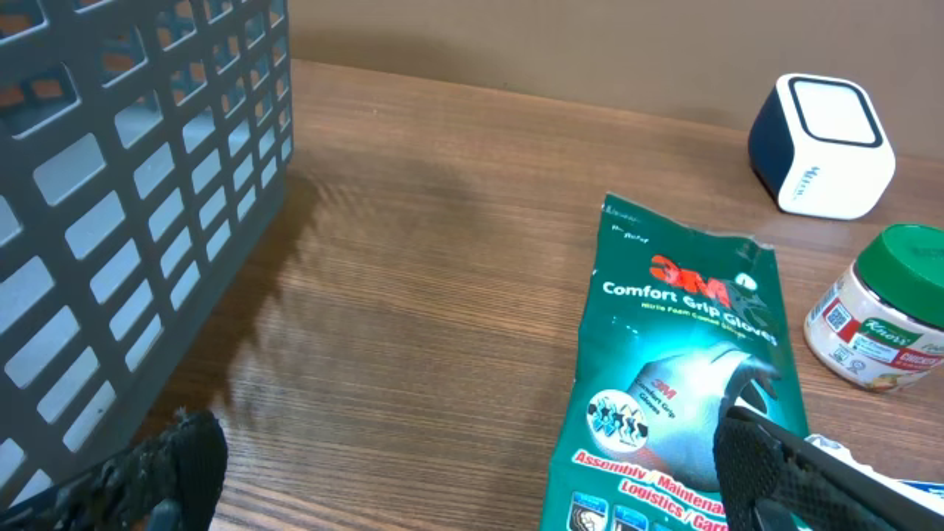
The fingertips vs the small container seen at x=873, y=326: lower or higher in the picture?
lower

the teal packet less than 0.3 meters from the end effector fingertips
yes

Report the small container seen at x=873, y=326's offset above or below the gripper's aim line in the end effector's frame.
0.079 meters down

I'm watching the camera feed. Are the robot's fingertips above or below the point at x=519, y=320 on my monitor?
below

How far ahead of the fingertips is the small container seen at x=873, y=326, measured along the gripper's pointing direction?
roughly 0.160 meters

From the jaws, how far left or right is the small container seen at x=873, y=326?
0.232 meters to the right

